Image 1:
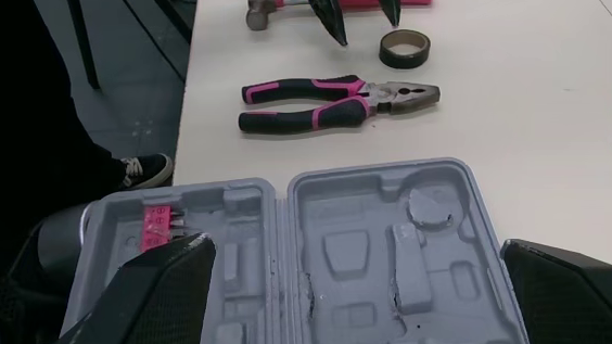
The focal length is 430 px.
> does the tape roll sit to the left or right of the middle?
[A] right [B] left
A
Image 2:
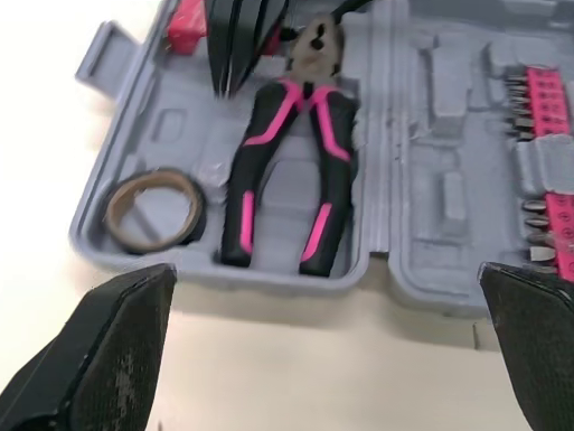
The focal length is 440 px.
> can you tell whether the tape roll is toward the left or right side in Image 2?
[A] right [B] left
B
